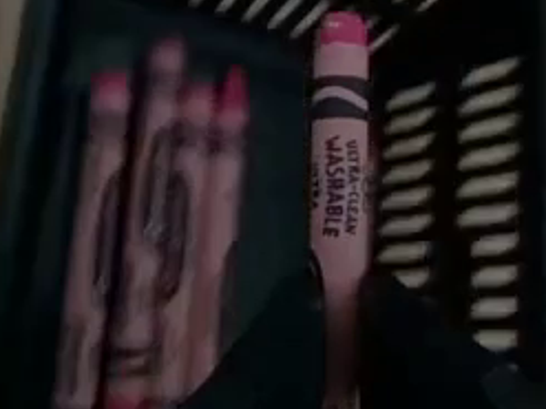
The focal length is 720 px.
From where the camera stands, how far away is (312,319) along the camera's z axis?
0.087 meters

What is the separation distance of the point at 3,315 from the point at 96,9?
0.085m

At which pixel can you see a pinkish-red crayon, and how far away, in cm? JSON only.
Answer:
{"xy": [339, 160], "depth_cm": 10.5}

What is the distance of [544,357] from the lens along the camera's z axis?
5.76 inches

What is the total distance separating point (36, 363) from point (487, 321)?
0.095 meters

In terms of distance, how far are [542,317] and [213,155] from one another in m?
0.080

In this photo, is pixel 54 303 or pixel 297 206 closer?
pixel 54 303

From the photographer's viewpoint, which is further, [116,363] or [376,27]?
[376,27]

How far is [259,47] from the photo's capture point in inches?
7.10

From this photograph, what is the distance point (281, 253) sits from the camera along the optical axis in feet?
0.588

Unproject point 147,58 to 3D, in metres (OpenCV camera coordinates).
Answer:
(-0.029, -0.034, 0.164)

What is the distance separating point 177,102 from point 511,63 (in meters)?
0.078

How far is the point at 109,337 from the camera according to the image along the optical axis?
0.148 metres

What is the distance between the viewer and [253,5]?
169mm

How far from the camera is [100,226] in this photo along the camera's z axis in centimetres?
14.8

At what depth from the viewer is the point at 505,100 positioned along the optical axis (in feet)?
0.544

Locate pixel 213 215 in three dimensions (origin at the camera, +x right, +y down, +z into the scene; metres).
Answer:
(-0.013, 0.002, 0.163)
